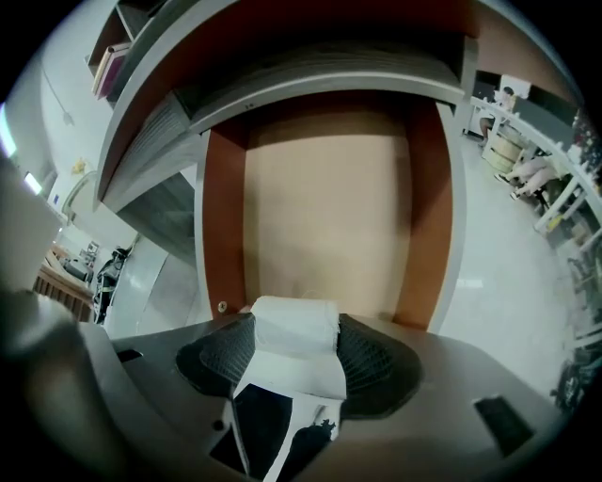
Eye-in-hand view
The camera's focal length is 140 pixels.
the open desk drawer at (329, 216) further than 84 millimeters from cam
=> yes
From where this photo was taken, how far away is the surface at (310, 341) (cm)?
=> 8.2 centimeters
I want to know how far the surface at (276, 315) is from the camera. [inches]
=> 3.5 inches
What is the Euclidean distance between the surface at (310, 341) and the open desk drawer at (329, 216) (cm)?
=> 10.2 centimeters
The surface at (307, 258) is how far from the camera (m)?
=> 0.140 meters
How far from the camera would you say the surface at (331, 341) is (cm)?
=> 7.9 centimeters
